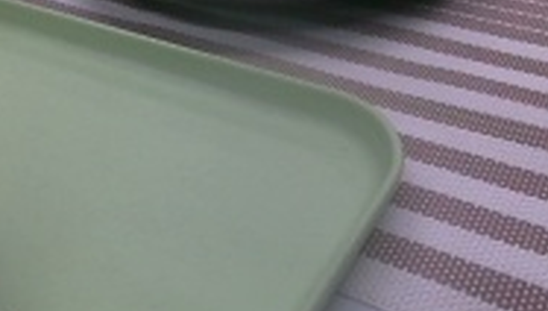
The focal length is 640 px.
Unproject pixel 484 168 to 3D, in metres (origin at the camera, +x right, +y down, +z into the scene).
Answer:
(0.066, 0.004, 0.203)

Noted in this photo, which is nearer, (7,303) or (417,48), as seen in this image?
(7,303)

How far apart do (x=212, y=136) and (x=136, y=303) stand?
2.72 inches

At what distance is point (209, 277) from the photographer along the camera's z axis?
0.554ft

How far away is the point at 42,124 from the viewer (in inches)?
8.67

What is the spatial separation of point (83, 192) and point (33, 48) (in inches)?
3.74

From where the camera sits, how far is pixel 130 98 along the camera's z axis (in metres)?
0.231

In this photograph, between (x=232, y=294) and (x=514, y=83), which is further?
(x=514, y=83)

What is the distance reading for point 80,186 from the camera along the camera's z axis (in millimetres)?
197

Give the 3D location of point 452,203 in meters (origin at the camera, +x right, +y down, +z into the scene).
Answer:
(0.053, 0.014, 0.191)

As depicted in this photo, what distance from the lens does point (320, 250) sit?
17.5cm

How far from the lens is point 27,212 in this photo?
0.188 metres

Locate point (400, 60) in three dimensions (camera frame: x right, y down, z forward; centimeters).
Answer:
(4.8, -3.6, 25.0)

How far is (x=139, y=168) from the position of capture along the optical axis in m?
0.202

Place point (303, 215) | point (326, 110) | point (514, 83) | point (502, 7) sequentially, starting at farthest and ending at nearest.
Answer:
point (502, 7) → point (514, 83) → point (326, 110) → point (303, 215)

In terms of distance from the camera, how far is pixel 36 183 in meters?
0.198

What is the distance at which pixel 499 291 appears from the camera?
166 millimetres

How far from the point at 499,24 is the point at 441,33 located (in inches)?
1.00

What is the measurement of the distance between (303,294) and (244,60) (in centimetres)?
11.7

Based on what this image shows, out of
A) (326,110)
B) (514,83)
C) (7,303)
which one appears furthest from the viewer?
(514,83)

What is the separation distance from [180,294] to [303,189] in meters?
0.051

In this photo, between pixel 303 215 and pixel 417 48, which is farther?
pixel 417 48

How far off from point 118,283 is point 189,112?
0.247ft
